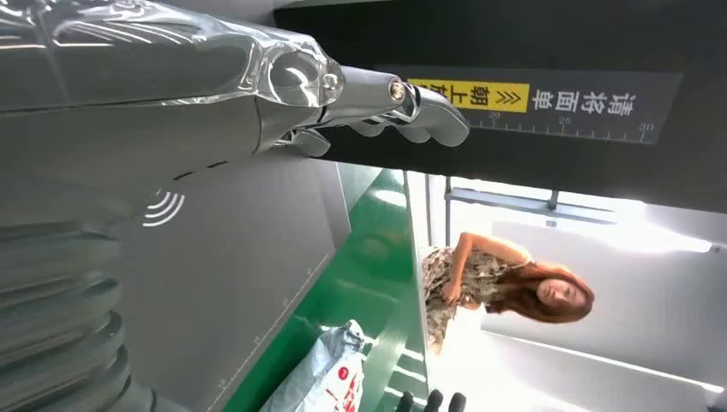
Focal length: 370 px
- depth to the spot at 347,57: 296 millimetres.
